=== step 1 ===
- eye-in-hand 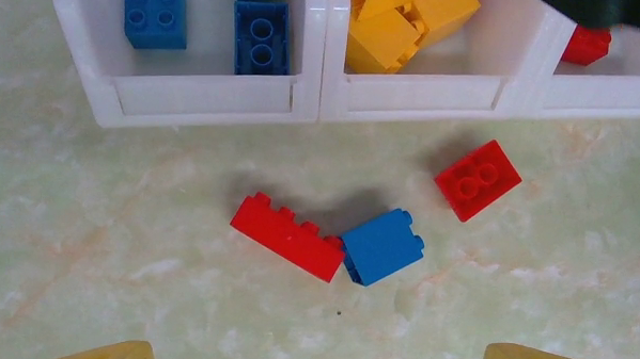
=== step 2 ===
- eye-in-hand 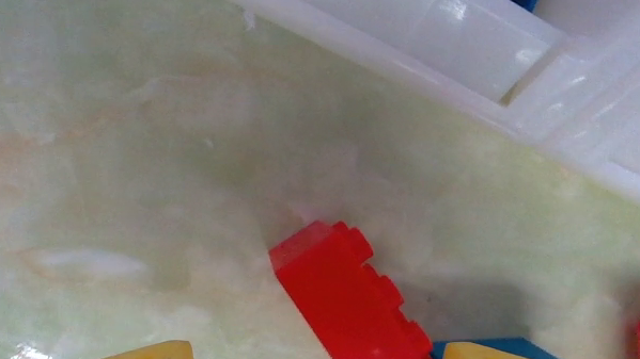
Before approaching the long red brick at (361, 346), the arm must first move 1 cm to the right and 1 cm down.
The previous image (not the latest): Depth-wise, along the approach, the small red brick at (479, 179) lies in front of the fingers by 17 cm.
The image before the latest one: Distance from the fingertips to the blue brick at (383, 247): 15 cm.
